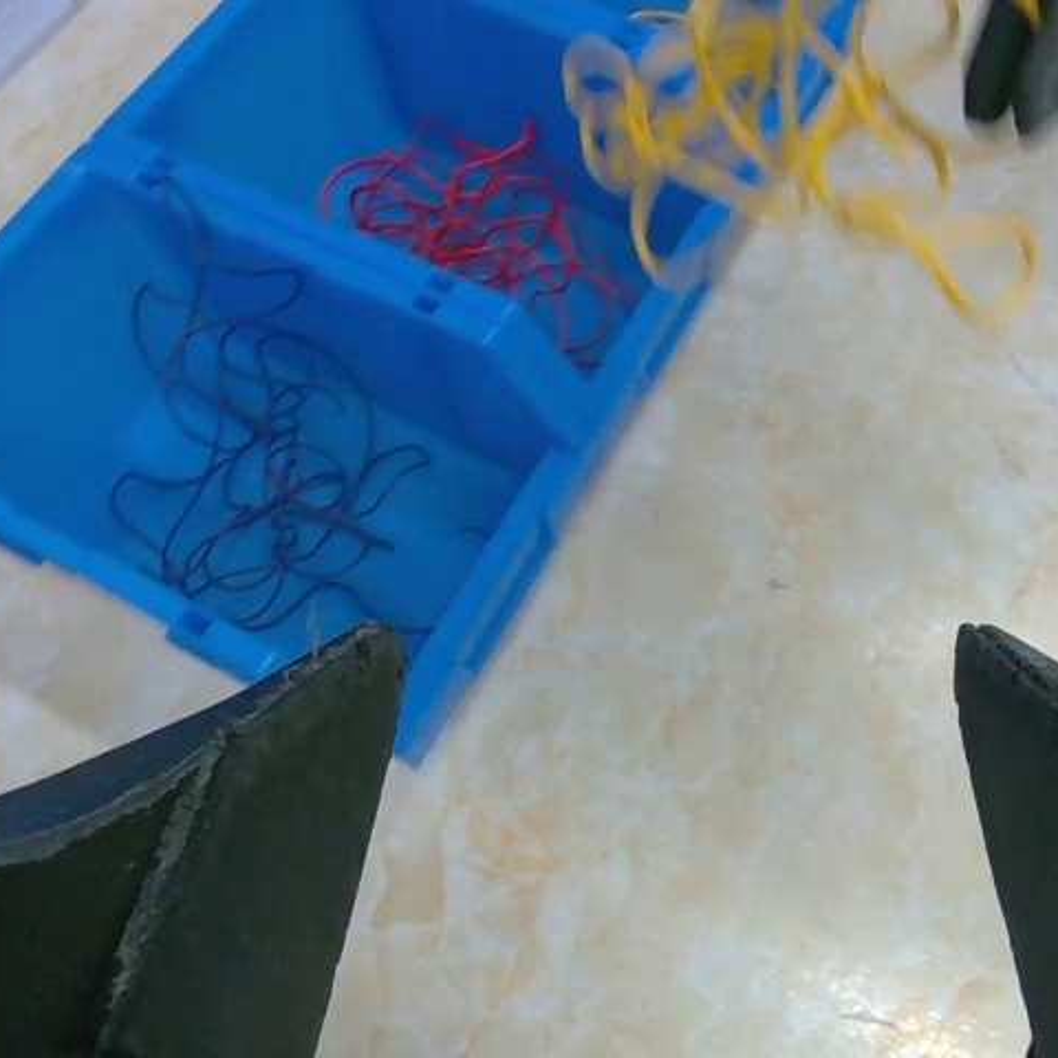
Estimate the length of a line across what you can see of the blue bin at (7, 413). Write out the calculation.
Actual span ≈ 14.8 cm
Opposite edges: (123, 596), (316, 249)
Apparent span = √((316 - 123)² + (596 - 249)²) = 397 px
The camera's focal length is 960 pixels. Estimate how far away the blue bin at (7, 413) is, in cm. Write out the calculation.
Depth = focal length · actual span / apparent span = 960 · 14.8 / 397 = 35.8 cm
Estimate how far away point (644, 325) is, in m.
0.423
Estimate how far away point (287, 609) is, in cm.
42.4
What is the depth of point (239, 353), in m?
0.462
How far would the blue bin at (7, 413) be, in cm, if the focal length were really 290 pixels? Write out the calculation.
Depth = focal length · actual span / apparent span = 290 · 14.8 / 397 = 10.8 cm
